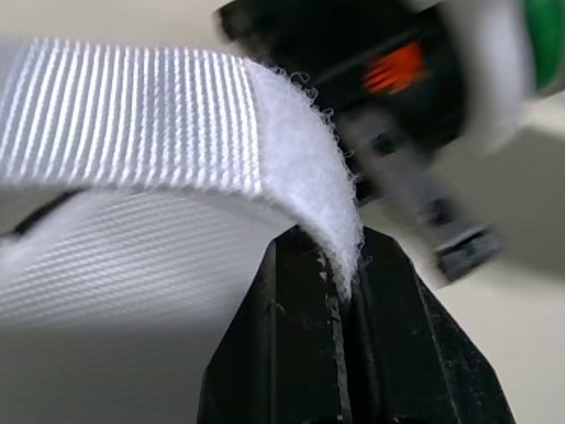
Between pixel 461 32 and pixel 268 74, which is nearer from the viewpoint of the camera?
pixel 268 74

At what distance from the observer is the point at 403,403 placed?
6.0cm

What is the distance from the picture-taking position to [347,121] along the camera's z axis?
12.9cm

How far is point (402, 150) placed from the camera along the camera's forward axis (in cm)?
12.6

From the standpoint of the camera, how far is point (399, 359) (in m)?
0.06

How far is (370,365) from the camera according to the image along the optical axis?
0.07 meters

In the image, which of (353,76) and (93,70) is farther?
(353,76)

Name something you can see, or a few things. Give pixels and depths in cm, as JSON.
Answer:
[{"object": "white strap", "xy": [88, 112], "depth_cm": 7.3}]

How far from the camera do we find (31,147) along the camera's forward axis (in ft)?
0.23

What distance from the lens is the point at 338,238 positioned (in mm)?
76

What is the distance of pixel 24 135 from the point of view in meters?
0.07

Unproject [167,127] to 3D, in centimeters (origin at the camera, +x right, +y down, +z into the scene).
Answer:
(-1.4, -1.0, 7.3)

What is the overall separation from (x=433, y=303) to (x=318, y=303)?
14 millimetres

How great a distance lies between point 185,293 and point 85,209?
0.03 m

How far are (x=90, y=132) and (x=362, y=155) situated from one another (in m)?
0.07

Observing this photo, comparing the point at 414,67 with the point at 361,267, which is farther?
the point at 414,67

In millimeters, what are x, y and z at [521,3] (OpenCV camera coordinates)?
(53, -46, 132)

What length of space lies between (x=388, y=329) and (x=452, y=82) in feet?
0.29
